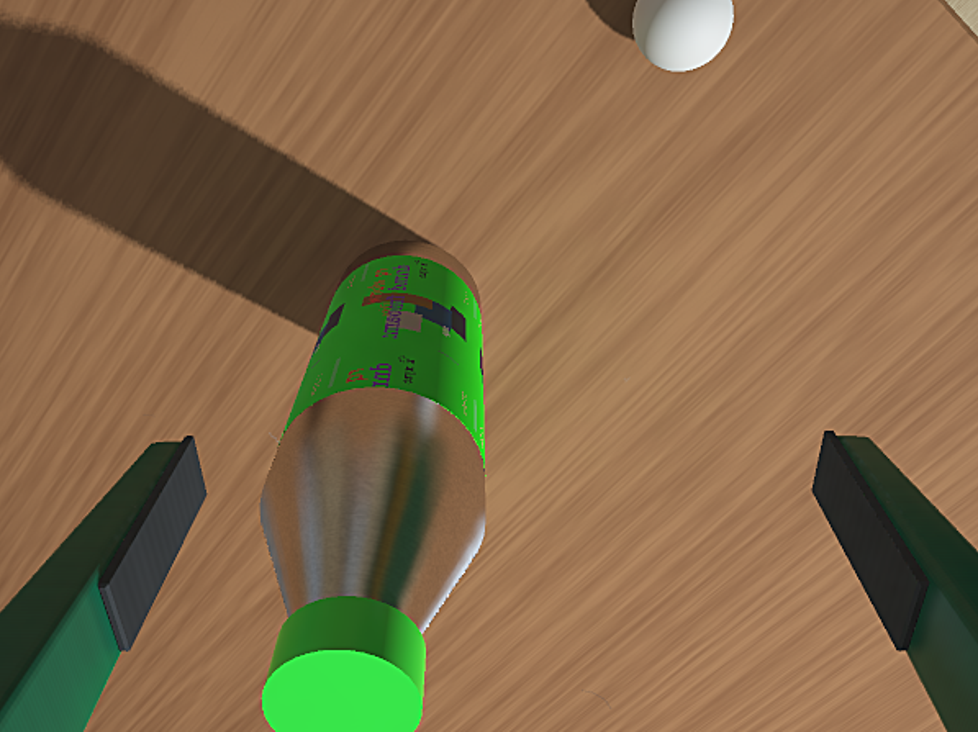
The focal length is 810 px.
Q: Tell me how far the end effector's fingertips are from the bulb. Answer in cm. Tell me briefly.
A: approx 17.0 centimetres
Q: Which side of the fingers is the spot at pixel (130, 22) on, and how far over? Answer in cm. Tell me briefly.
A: About 12.0 centimetres left.
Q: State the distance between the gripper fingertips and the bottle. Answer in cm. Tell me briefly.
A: approx 6.5 centimetres
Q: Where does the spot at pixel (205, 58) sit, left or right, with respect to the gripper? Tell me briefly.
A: I'm going with left.
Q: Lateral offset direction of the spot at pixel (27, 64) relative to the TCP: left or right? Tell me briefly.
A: The answer is left.
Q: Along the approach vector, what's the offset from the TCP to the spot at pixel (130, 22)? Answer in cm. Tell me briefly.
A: 17.9 centimetres from the fingertips.
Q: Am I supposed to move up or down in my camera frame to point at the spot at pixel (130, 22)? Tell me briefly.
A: It's up.
